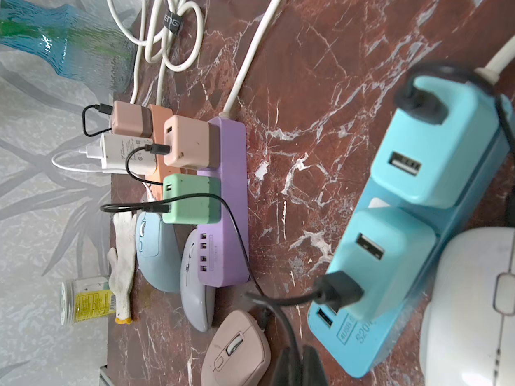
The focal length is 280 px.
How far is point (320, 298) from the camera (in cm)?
10.4
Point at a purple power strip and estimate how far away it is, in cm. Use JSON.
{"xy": [222, 258], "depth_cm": 26.4}
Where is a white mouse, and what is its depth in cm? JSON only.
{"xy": [513, 315], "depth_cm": 11.3}
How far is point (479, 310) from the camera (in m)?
0.121
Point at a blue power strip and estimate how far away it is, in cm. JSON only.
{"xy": [359, 345], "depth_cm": 16.2}
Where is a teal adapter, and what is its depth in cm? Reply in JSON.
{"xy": [428, 157], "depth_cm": 9.8}
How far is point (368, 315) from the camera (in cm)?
11.3
